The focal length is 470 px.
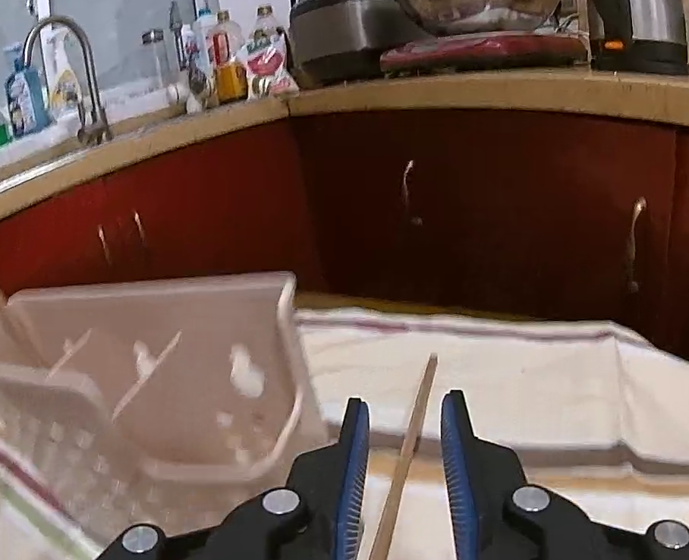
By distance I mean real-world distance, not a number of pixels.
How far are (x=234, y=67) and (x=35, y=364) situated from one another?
108.6cm

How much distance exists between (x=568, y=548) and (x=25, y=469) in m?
0.400

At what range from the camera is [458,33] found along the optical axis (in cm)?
72.4

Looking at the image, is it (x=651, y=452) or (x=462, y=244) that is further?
(x=462, y=244)

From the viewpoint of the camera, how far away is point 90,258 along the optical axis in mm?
716

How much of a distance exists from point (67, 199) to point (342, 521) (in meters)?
0.773

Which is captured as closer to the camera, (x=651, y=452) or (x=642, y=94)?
(x=651, y=452)

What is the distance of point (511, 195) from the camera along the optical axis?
536 mm

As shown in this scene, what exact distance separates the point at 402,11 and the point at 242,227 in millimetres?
565

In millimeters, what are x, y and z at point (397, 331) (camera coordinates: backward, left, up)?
(-412, -47, -46)

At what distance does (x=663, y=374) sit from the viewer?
0.943 feet

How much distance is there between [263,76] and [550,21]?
67.7 cm

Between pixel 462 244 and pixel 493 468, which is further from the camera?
pixel 462 244

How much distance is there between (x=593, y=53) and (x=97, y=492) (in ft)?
2.325

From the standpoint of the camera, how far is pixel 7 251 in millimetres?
621

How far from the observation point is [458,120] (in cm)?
55.8

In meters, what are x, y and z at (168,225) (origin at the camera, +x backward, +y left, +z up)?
(-0.792, 0.318, 0.098)

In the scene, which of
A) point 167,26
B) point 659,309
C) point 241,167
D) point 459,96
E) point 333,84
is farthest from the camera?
point 167,26

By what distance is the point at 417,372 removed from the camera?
0.350 metres

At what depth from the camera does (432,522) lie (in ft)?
0.702

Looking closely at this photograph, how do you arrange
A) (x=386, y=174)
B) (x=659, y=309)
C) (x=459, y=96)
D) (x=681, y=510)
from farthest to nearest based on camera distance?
(x=386, y=174) → (x=459, y=96) → (x=659, y=309) → (x=681, y=510)

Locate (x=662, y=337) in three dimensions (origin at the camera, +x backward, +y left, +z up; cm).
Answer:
(-42.2, -34.6, -6.1)

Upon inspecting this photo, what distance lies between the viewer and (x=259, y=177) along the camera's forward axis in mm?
881
